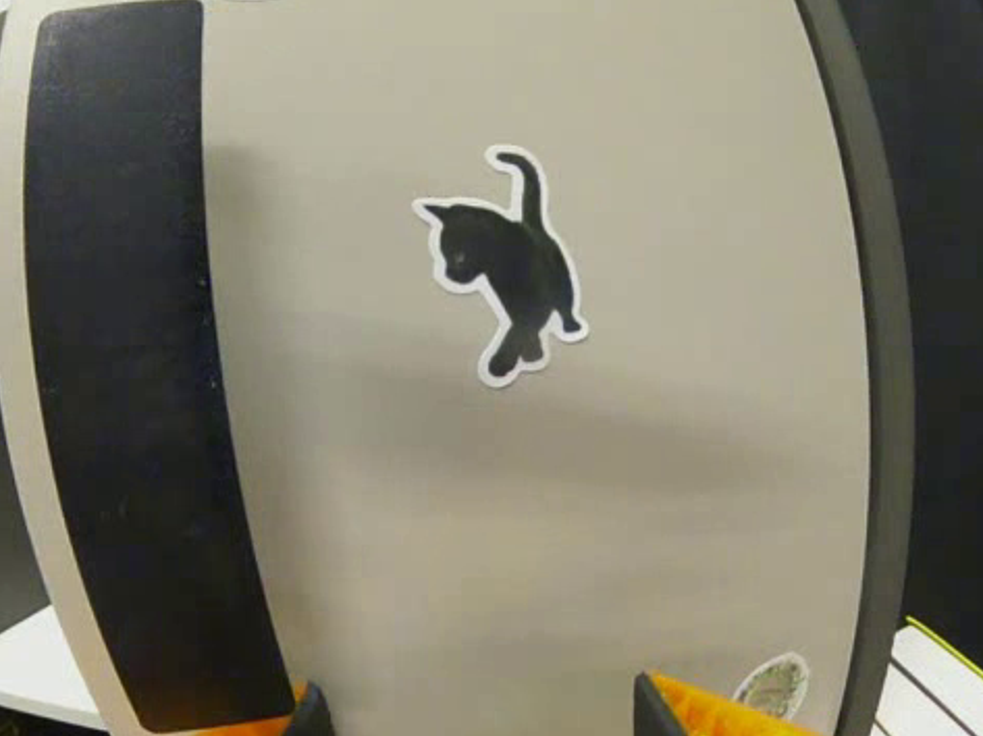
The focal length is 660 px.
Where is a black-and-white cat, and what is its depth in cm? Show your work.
Pixel: (503, 254)
Endpoints: (443, 285), (559, 245)
Size in the image = sqrt((559 - 443)**2 + (285 - 245)**2) = 123 px
Physical size ~ 2.9 cm
Distance = focal length * physical size / size in the image = 660 * 2.9 / 123 = 15.6 cm
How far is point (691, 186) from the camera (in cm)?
15.1
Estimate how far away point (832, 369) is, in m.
0.161
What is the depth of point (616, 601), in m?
0.154
